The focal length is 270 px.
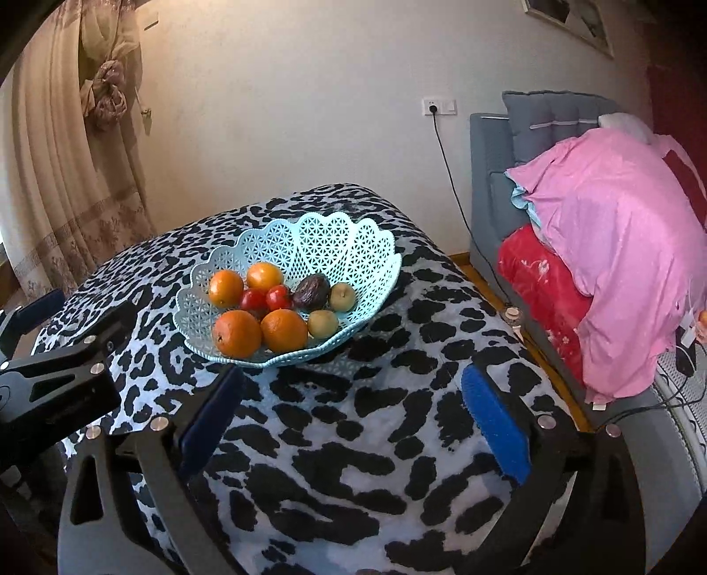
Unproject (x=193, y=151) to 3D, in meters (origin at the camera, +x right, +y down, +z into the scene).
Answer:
(-0.739, -0.650, 1.002)

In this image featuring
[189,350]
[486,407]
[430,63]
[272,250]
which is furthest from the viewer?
[430,63]

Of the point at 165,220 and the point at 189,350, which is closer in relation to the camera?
the point at 189,350

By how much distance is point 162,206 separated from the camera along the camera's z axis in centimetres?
111.0

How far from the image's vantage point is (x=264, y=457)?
0.15 metres

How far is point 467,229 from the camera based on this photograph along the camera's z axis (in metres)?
1.41

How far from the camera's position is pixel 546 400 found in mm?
147

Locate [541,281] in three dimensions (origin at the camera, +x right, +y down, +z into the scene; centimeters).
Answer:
(74.4, -3.4, 87.0)

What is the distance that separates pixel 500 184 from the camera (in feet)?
3.42

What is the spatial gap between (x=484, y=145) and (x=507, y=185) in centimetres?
23.2

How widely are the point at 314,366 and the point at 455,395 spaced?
4.39 inches

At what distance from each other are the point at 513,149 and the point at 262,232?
4.272 ft

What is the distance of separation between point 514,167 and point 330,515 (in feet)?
4.73

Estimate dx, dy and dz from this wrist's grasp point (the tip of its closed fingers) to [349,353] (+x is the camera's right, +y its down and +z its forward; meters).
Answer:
(-0.002, 0.016, 0.091)

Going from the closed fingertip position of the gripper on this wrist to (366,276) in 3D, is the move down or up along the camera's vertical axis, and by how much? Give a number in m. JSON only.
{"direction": "up", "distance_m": 0.050}

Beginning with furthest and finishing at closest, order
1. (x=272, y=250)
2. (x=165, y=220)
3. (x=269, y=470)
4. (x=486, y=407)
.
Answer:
(x=165, y=220) > (x=272, y=250) > (x=269, y=470) > (x=486, y=407)

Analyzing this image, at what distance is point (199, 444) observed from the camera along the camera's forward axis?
6.6cm

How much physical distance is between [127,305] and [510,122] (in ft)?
4.75

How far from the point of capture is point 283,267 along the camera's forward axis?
32.1 centimetres

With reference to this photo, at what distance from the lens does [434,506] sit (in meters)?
0.11

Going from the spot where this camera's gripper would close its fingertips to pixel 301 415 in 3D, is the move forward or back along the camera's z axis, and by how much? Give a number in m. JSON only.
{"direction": "forward", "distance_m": 0.049}

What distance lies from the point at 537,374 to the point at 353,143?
46.96 inches

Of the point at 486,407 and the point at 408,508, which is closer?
the point at 486,407

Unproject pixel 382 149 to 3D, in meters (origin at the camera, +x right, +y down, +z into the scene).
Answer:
(0.150, -0.649, 1.133)

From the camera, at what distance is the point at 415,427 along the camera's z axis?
0.522 ft

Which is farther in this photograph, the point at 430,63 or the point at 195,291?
the point at 430,63

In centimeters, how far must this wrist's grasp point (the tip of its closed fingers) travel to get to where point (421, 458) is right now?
7.9
